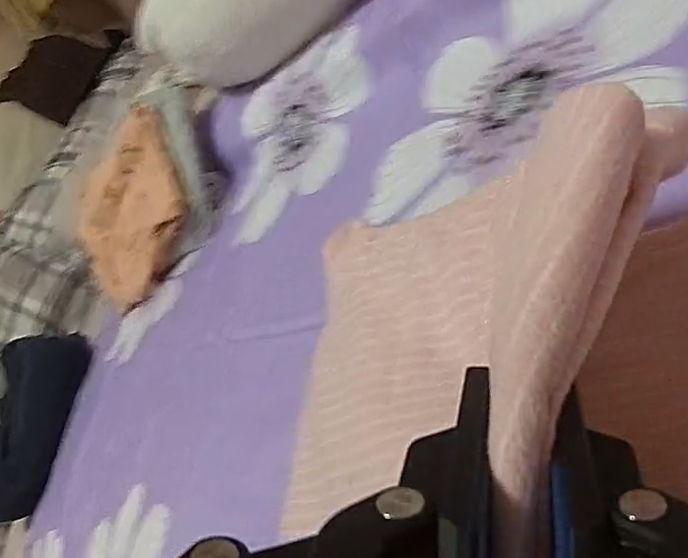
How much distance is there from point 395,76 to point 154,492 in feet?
1.311

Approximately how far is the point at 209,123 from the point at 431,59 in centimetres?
39.5

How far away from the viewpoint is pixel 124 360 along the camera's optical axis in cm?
74.1

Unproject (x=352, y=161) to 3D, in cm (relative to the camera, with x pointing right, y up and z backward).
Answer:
(0.5, 9.3, -47.9)

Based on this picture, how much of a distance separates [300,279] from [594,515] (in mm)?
376

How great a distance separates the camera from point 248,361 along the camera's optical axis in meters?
0.439

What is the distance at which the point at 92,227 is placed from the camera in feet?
2.681

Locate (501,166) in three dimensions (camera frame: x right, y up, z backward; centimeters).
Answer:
(8.4, 6.1, -31.5)

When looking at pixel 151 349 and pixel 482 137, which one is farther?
pixel 151 349

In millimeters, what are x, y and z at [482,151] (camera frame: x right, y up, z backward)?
(79, 74, -338)

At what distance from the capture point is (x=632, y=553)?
6.5 centimetres

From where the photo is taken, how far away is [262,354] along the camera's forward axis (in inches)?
16.81

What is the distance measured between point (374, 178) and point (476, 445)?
353mm

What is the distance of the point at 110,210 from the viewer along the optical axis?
0.791 meters

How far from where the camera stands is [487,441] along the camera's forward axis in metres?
0.093

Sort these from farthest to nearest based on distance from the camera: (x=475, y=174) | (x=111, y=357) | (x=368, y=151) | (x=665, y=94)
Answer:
(x=111, y=357) > (x=368, y=151) > (x=475, y=174) > (x=665, y=94)

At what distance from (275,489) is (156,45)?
1.813 ft

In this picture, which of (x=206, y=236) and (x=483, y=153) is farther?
(x=206, y=236)

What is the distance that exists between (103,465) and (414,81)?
51.3 centimetres

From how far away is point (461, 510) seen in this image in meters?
0.078

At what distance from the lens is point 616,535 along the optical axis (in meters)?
0.067

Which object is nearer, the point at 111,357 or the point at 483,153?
the point at 483,153

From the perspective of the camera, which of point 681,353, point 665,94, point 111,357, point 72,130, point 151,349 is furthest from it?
point 72,130
